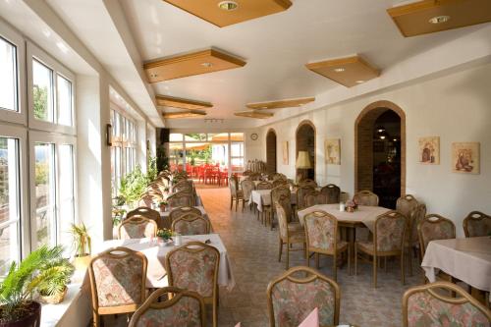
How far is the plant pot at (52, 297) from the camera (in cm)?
291.6
